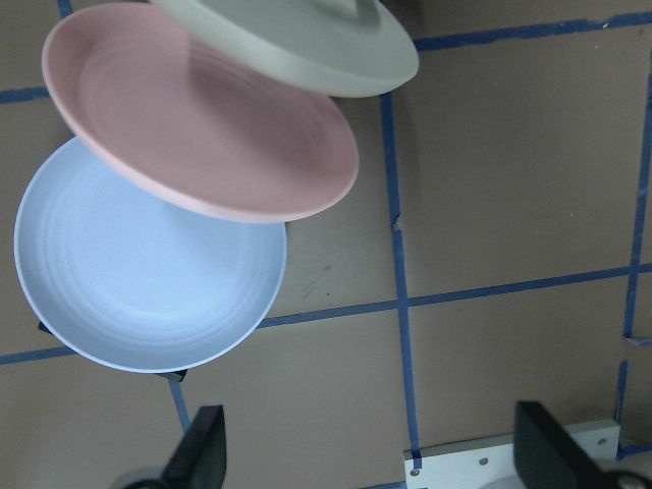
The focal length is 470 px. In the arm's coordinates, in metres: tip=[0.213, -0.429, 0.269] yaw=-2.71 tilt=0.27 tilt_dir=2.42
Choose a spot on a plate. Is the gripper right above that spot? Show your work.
Plate: at (148, 284)
Going straight down, the gripper lands at: (306, 202)
Gap right in the image ~ -0.138 m
Gap up in the image ~ -0.059 m
Image right, in the arm's axes = (cos(yaw), sin(yaw)) = (cos(-2.71), sin(-2.71)) = (-0.908, -0.418)
Image up, in the arm's axes = (-sin(yaw), cos(yaw)) = (0.418, -0.908)
Move = gap right * image right + gap up * image up = -0.138 * (-0.908, -0.418) + (-0.059) * (0.418, -0.908) = (0.101, 0.111) m
New position = tip + move = (0.213, -0.429) + (0.101, 0.111) = (0.314, -0.318) m
Length of the move = sqrt(0.101**2 + 0.111**2) = 0.150 m
Lined up (within 0.02 m)? 0.150 >= 0.02, so no
